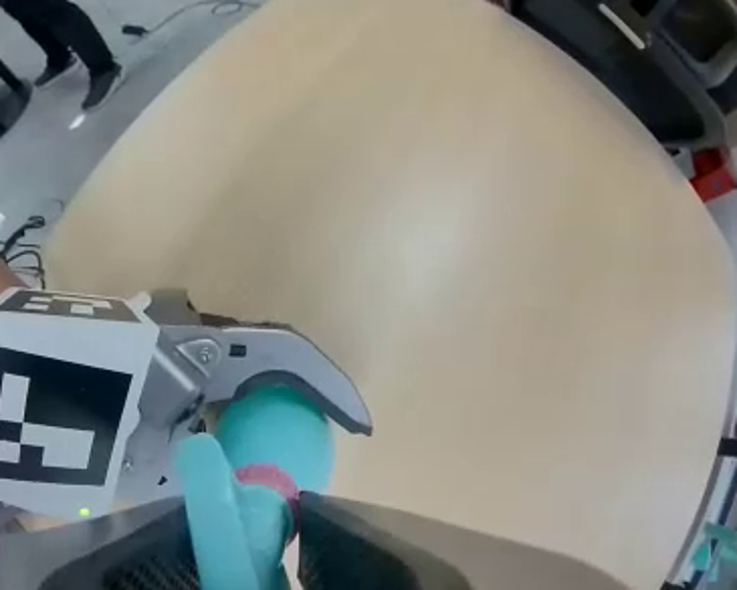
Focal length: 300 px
Relative to the camera, is the spot at 101,443 farther off than the spot at 297,178? Answer yes or no. no
the depth at the spot at 374,150? No need to be exact. Use a full sentence. From the viewpoint of this photo, the spot at 374,150 is 349 mm away.
Checking: how far is the spot at 523,283 from my camera right now? No need to be exact. Use a full sentence. The z-distance from the camera to the spot at 523,283 is 355 mm.
